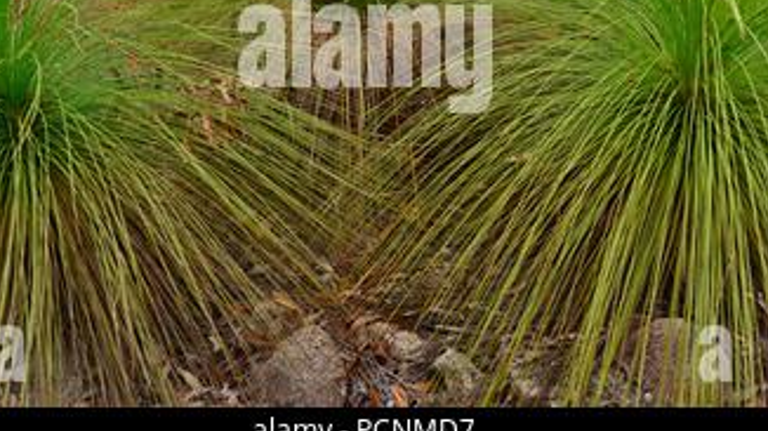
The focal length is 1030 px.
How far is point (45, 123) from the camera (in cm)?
227.2
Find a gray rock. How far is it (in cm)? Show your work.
Pixel: (302, 373)
Edges: (250, 389), (342, 359)
Apparent size = sqrt((342 - 250)^2 + (389 - 359)^2) = 97 px
Actual size ≈ 21.5 cm
Depth = focal length * actual size / apparent size = 1030 * 21.5 / 97 = 228.3 cm
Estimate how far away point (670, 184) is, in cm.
222.3
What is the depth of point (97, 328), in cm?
220.2
